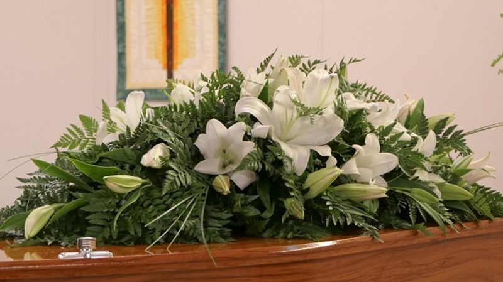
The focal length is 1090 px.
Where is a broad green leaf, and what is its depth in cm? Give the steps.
Location: (60, 174)
Endpoints: (31, 159), (92, 189)
Apparent span = sqrt((92 - 31)^2 + (189 - 159)^2) = 68 px
Physical span ≈ 12.2 cm
Distance from the camera = focal length * physical span / apparent span = 1090 * 12.2 / 68 = 195.6 cm
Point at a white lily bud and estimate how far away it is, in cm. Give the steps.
Location: (359, 191)
Endpoints: (329, 189), (385, 193)
Apparent span = sqrt((385 - 329)^2 + (193 - 189)^2) = 56 px
Physical span ≈ 10.5 cm
Distance from the camera = focal length * physical span / apparent span = 1090 * 10.5 / 56 = 204.4 cm
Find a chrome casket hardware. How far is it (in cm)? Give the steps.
Location: (85, 250)
Endpoints: (58, 255), (112, 254)
Apparent span = sqrt((112 - 58)^2 + (255 - 254)^2) = 54 px
Physical span ≈ 8.7 cm
Distance from the camera = focal length * physical span / apparent span = 1090 * 8.7 / 54 = 175.6 cm
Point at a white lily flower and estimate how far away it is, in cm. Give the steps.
Location: (294, 124)
Endpoints: (239, 100), (333, 138)
Apparent span = sqrt((333 - 239)^2 + (138 - 100)^2) = 101 px
Physical span ≈ 18.7 cm
Distance from the camera = focal length * physical span / apparent span = 1090 * 18.7 / 101 = 201.8 cm
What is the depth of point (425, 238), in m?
2.075
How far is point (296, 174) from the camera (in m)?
1.984
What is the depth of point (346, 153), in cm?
208.4
